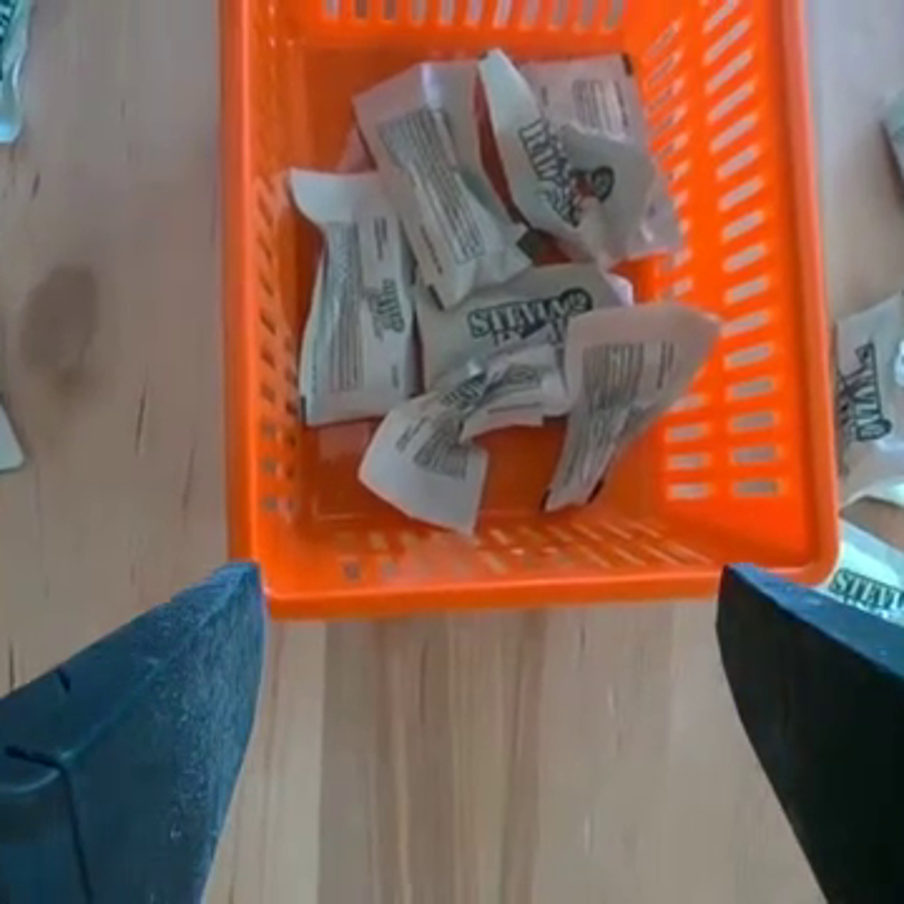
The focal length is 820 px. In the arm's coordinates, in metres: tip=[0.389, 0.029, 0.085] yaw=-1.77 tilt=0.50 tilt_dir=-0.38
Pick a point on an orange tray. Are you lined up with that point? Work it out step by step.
Orange tray: pixel (769, 302)
Going straight down, the gripper lands at: (461, 585)
Error right in the image ~ 0.065 m
Error up in the image ~ 0.057 m
Image right, in the arm's axes = (cos(yaw), sin(yaw)) = (cos(-1.77), sin(-1.77)) = (-0.198, -0.980)
Image up, in the arm's axes = (-sin(yaw), cos(yaw)) = (0.980, -0.198)
Move = error right * image right + error up * image up = 0.065 * (-0.198, -0.980) + 0.057 * (0.980, -0.198) = (0.043, -0.075) m
New position = tip + move = (0.389, 0.029) + (0.043, -0.075) = (0.432, -0.046) m
Length of the move = sqrt(0.043**2 + (-0.075)**2) = 0.086 m
Lined up (within 0.02 m)? 0.086 >= 0.02, so no
